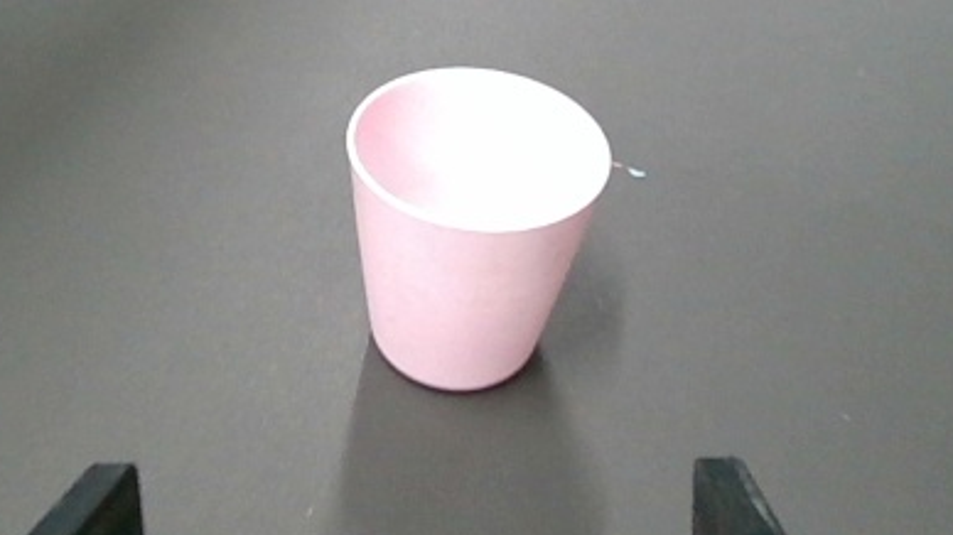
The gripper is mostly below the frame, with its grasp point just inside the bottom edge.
**Looking at the image, is the pink cup situated on the gripper's left or right?**
right

**Quick check: fingertips to the pink cup, along the approach axis, how far, in centimetres? Digits only.**
15.6

**What's the image-vertical offset of the pink cup from the gripper's line in the wrist camera, in centimetres?**
up: 4.8

